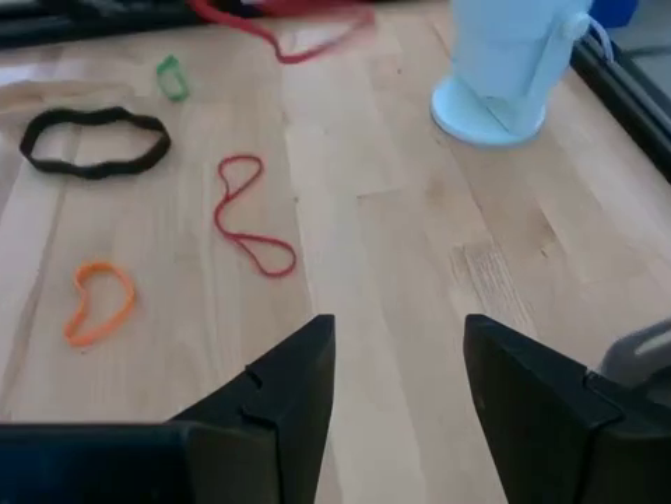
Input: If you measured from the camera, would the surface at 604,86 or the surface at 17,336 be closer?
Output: the surface at 17,336
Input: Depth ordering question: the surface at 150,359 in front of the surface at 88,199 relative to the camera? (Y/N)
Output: Y
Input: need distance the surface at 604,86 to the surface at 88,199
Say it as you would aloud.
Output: eighteen inches
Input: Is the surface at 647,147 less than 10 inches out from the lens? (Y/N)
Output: N
